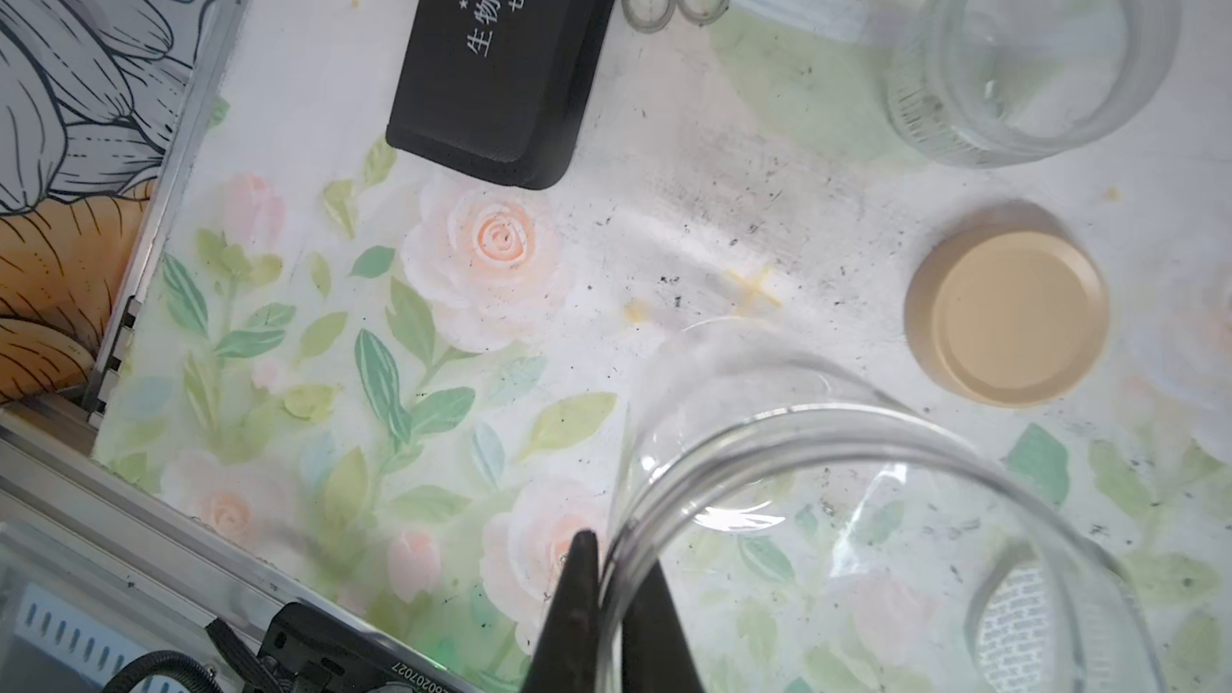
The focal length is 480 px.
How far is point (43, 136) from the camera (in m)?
0.255
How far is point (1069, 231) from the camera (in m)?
0.237
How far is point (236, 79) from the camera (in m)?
0.273
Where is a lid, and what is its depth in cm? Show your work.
Pixel: (1009, 315)
Edges: (1007, 229), (1007, 405)
Size in pixels = 405 − 229 = 176 px
Actual size ≈ 8.0 cm
Depth = focal length × actual size ÷ size in pixels = 480 × 8.0 ÷ 176 = 21.8 cm
